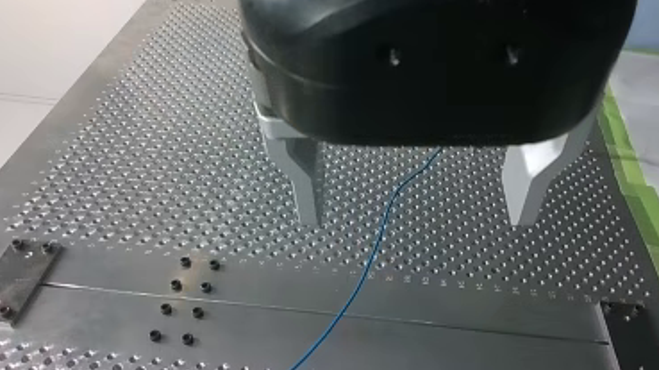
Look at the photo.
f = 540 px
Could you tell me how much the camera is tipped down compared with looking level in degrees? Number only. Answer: 42
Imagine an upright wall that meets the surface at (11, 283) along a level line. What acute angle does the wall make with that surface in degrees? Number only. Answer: 87
